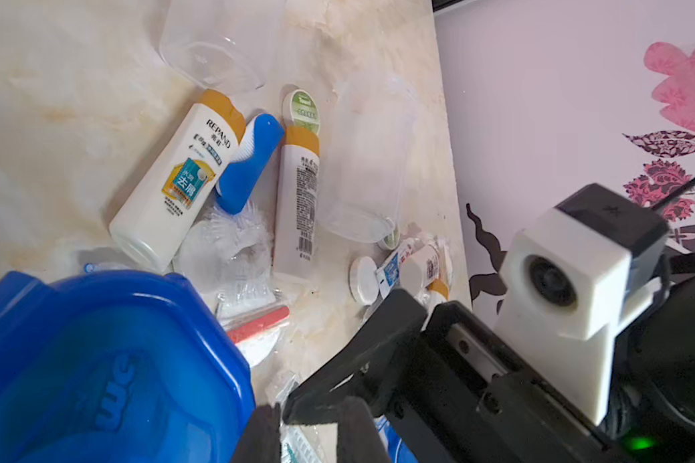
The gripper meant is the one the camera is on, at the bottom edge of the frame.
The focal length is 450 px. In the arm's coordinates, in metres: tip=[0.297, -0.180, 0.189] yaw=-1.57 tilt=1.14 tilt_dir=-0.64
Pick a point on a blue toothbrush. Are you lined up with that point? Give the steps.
Blue toothbrush: at (248, 161)
Spot straight below the gripper: (185, 415)
Gap right in the picture ≈ 0.141 m
Gap up in the picture ≈ 0.140 m
Picture right, in the arm's axes = (cos(yaw), sin(yaw)) = (cos(-1.57), sin(-1.57)) = (0.001, -1.000)
Picture up, in the arm's axes = (-sin(yaw), cos(yaw)) = (1.000, 0.001)
Move = gap right × picture right + gap up × picture up = 0.141 × (0.001, -1.000) + 0.140 × (1.000, 0.001) = (0.140, -0.141) m
New position = tip + move = (0.297, -0.180) + (0.140, -0.141) = (0.437, -0.321) m
Distance to move = √(0.140² + (-0.141)²) = 0.199 m
Lined up (within 0.02 m)? 0.199 ≥ 0.02, so no
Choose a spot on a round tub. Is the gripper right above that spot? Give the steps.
Round tub: at (301, 112)
Spot straight below the gripper: (185, 415)
Gap right in the picture ≈ 0.207 m
Gap up in the picture ≈ 0.207 m
Picture right, in the arm's axes = (cos(yaw), sin(yaw)) = (cos(-1.57), sin(-1.57)) = (0.001, -1.000)
Picture up, in the arm's axes = (-sin(yaw), cos(yaw)) = (1.000, 0.001)
Move = gap right × picture right + gap up × picture up = 0.207 × (0.001, -1.000) + 0.207 × (1.000, 0.001) = (0.207, -0.207) m
New position = tip + move = (0.297, -0.180) + (0.207, -0.207) = (0.504, -0.387) m
Distance to move = √(0.207² + (-0.207)²) = 0.293 m
Lined up (within 0.02 m)? 0.293 ≥ 0.02, so no
